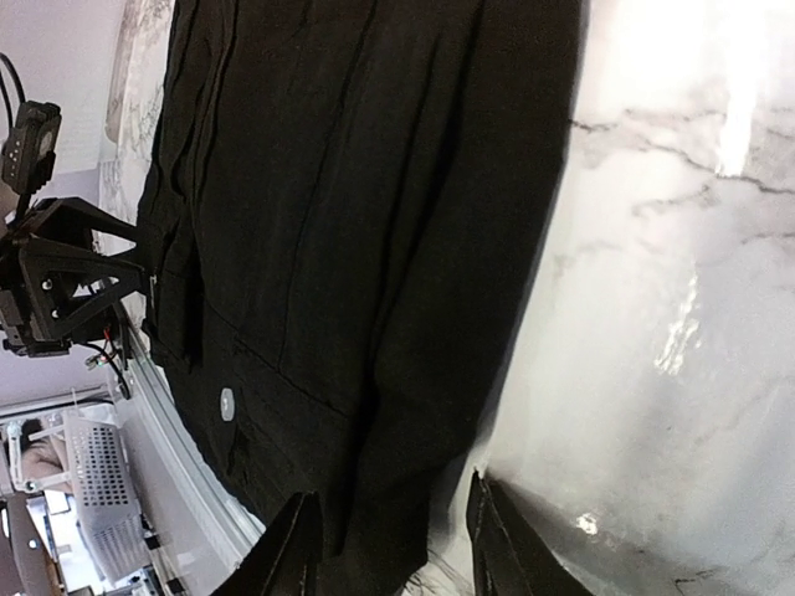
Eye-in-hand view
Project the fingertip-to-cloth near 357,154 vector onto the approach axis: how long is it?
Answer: It's 0.044m.
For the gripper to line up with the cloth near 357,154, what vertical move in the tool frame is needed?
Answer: Move 0.074m up.
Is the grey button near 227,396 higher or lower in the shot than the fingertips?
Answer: In the shot, the grey button near 227,396 appears higher than the fingertips.
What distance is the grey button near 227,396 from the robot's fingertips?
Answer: Around 0.105m to the grey button near 227,396.
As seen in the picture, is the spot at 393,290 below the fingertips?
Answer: No.
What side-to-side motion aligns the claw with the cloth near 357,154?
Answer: It's 0.008m to the left.
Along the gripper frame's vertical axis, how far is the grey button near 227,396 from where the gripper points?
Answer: The gripper should go 0.027m down.
